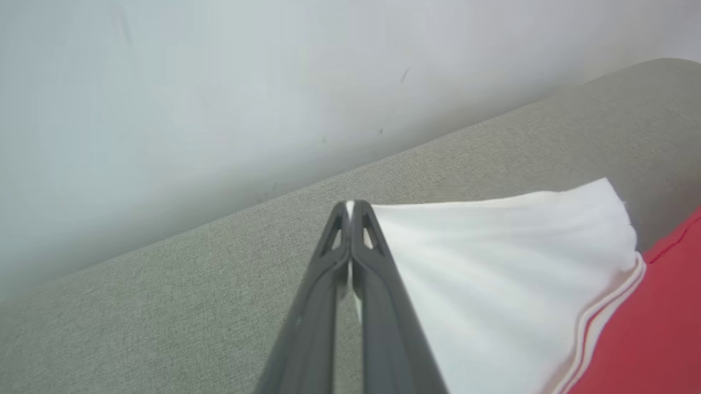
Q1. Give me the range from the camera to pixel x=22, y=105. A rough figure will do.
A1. 0.23 meters

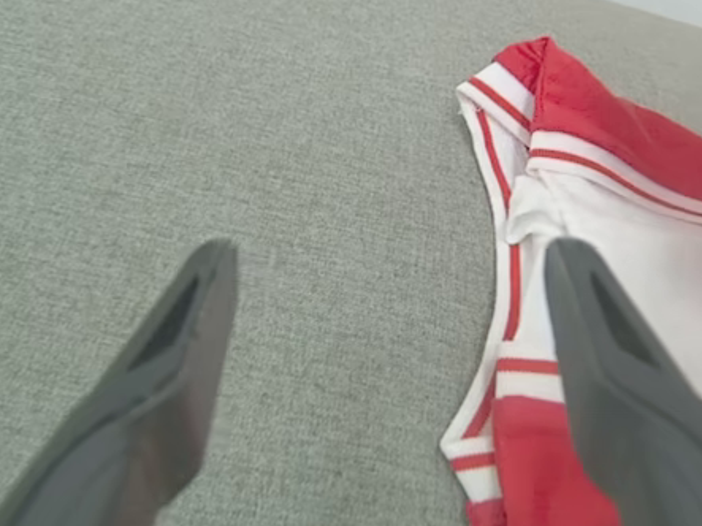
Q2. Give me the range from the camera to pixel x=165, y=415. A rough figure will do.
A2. 0.08 meters

